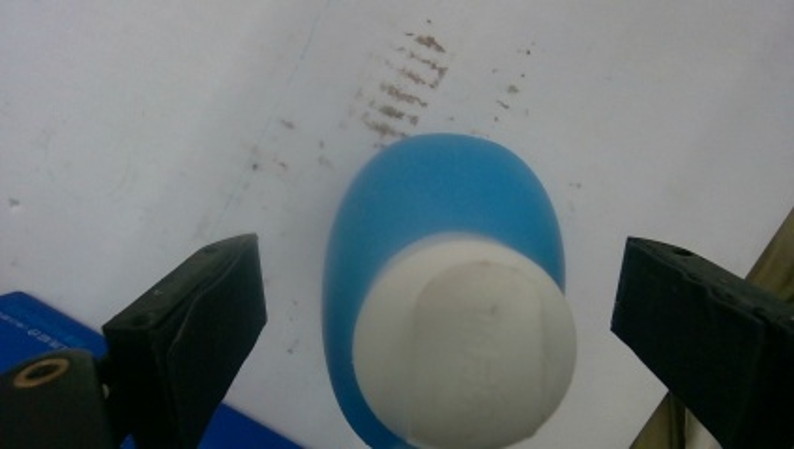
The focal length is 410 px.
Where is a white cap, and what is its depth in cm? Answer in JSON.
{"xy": [465, 339], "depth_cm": 5.0}
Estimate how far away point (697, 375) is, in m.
0.073
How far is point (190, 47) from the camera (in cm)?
23.4
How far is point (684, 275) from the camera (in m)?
0.076
